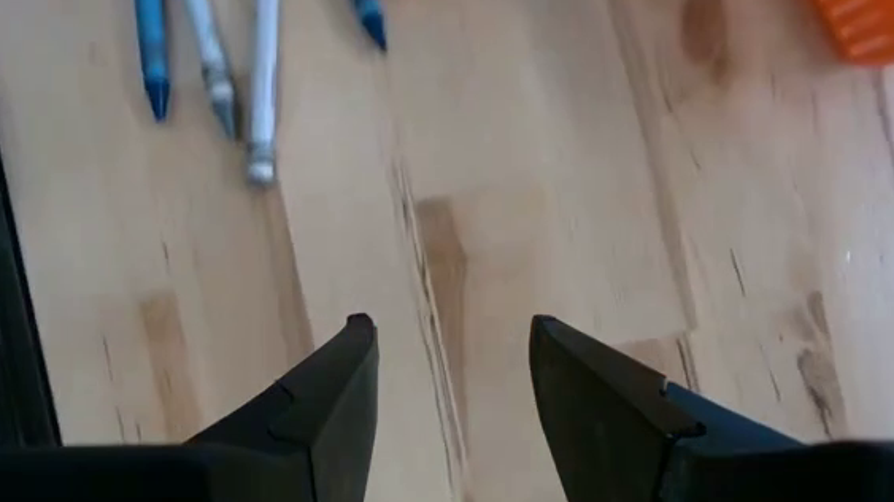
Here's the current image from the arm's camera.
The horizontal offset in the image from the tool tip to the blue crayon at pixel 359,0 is 0.03 m to the left.
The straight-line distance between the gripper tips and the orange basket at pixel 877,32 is 0.17 m.
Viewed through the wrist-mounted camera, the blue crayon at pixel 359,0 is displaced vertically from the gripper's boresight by 0.07 m up.
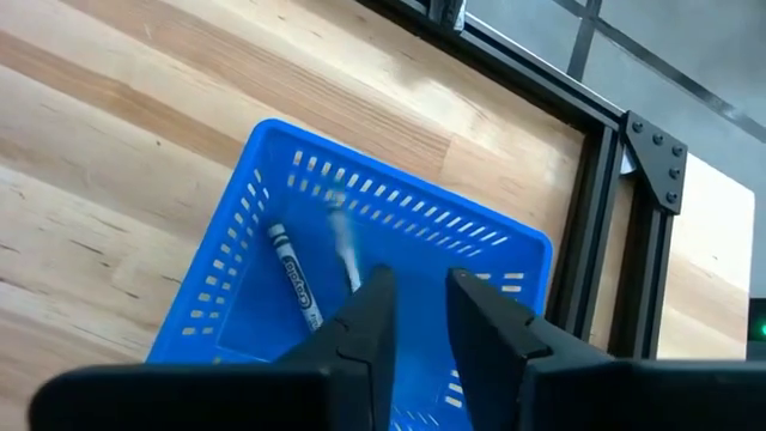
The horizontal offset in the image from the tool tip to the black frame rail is 0.15 m to the right.
